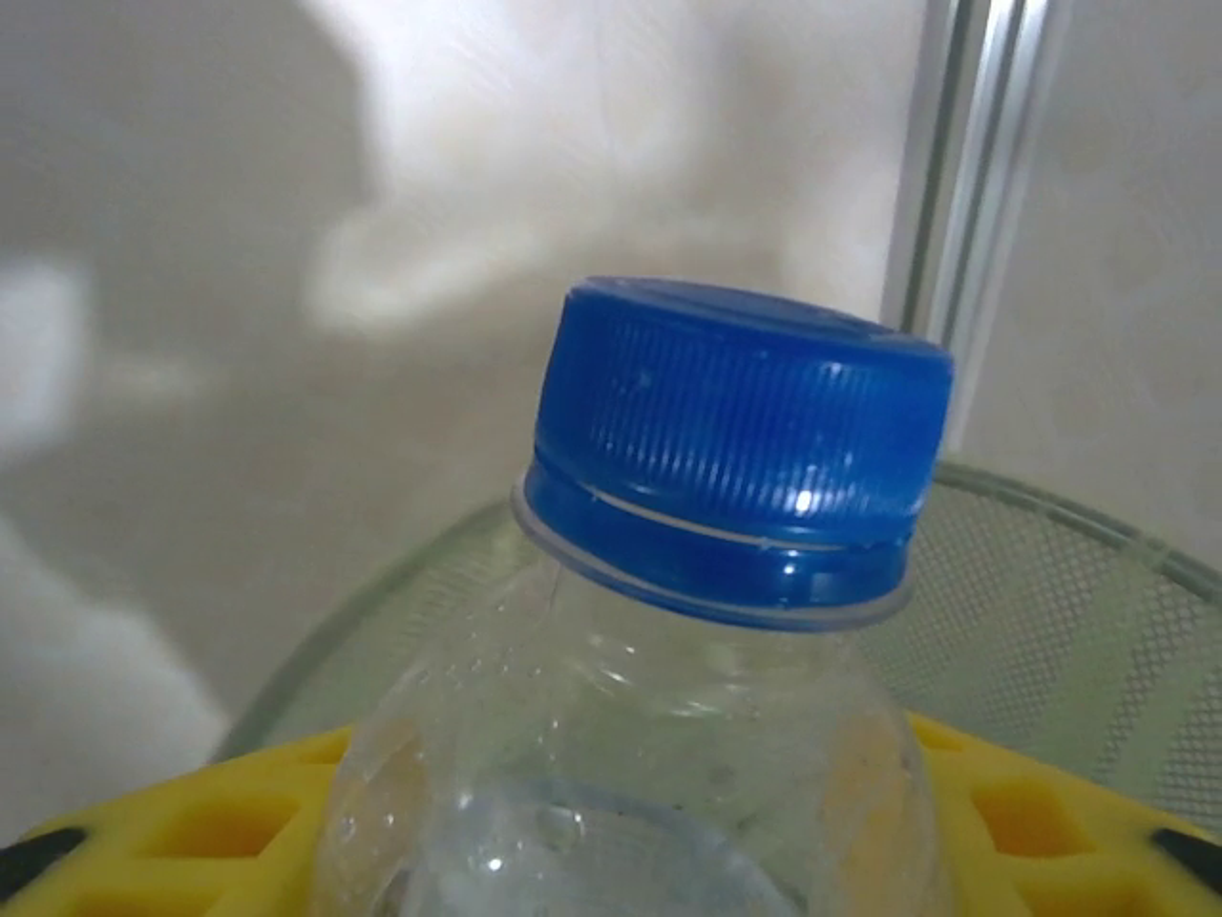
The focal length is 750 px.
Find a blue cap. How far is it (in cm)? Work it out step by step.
Pixel: (734, 478)
Endpoints: (540, 412), (923, 500)
Apparent size = sqrt((923 - 540)^2 + (500 - 412)^2) = 393 px
True size ≈ 4.1 cm
Depth = focal length * true size / apparent size = 750 * 4.1 / 393 = 7.8 cm
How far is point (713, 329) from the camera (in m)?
0.071
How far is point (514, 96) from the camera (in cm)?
25.7
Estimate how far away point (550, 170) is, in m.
0.276
